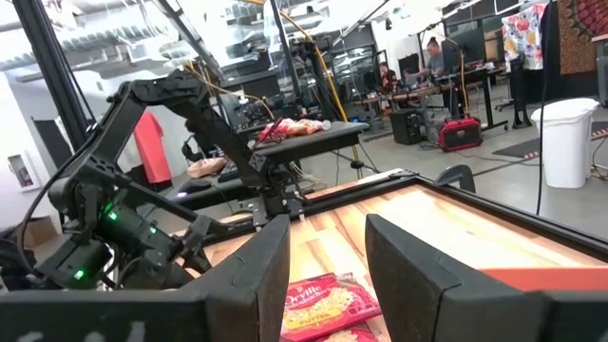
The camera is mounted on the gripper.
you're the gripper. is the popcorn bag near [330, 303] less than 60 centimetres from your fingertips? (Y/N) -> Y
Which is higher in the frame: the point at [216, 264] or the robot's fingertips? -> the robot's fingertips
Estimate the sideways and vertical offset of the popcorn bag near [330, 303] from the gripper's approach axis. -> 2.2 centimetres to the right; 23.1 centimetres down
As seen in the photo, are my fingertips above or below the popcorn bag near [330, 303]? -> above
